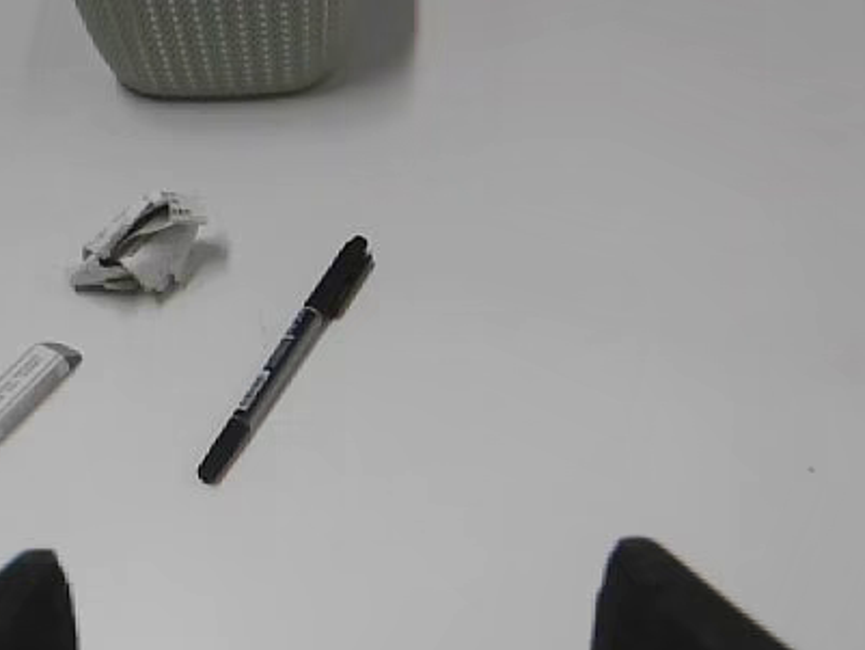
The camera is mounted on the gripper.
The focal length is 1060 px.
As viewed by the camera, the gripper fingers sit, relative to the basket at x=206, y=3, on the right.
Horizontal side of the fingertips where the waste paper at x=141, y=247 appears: left
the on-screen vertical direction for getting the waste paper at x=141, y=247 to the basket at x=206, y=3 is up
